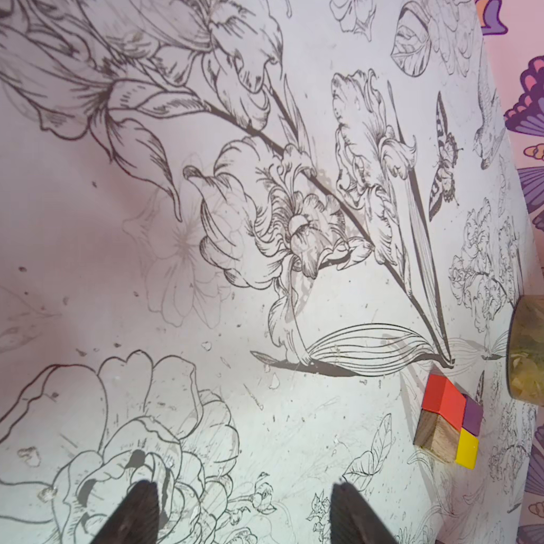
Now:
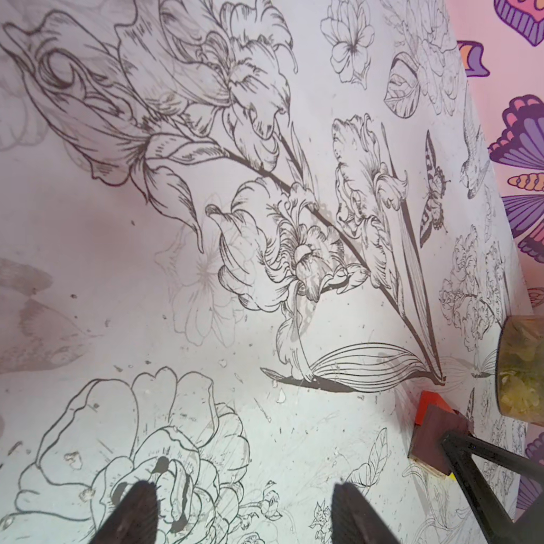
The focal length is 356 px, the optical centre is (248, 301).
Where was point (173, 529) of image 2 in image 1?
hidden
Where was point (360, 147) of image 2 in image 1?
[364, 107]
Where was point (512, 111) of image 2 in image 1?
[531, 73]
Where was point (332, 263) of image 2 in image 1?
[331, 235]
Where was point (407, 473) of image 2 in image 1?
[412, 460]
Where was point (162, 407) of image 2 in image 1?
[136, 396]
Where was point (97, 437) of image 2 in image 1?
[57, 430]
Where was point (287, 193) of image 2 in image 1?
[280, 156]
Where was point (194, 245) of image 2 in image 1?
[171, 211]
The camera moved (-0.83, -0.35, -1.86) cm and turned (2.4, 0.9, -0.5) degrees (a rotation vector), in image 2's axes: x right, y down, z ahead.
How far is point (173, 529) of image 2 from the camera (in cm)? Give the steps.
In image 1: hidden, so can't triangulate
Depth by eye ≈ 15.5 cm
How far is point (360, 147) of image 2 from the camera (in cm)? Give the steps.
In image 1: (364, 107)
Lens distortion: small, but non-square pixels can throw off triangulation
Depth by eye ≈ 24.6 cm
